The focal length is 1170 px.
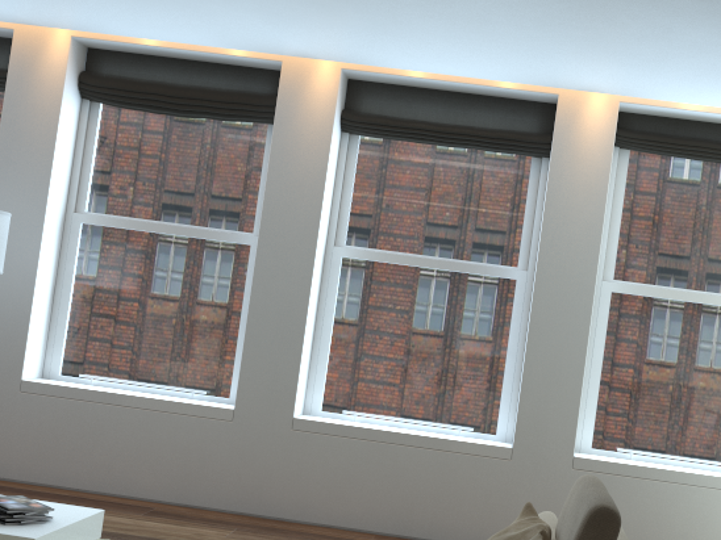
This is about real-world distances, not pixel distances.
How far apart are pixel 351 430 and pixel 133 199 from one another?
2269 mm

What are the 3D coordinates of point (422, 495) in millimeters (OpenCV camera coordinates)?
(406, 1469, 7535)

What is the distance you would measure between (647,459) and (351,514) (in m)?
2.00

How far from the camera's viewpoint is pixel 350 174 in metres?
8.09

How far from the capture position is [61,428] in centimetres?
788

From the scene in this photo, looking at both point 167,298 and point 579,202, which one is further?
point 167,298

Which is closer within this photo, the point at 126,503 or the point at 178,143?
the point at 126,503

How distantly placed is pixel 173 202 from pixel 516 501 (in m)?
3.13

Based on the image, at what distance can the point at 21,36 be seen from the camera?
8081 mm

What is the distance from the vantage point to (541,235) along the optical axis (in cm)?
753

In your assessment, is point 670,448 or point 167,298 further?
point 167,298

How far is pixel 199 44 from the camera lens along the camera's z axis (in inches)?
301

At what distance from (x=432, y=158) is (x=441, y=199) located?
290 millimetres

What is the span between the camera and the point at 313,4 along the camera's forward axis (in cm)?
625

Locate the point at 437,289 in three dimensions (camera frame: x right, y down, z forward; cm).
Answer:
(53, 14, 793)

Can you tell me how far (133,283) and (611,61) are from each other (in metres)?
3.67

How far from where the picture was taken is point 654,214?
7802 millimetres

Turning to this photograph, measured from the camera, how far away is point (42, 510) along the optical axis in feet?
19.0

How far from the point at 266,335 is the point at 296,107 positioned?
153cm

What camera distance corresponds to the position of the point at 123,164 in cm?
832

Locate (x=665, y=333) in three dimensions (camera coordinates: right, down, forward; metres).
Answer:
(2.05, 0.42, 7.71)
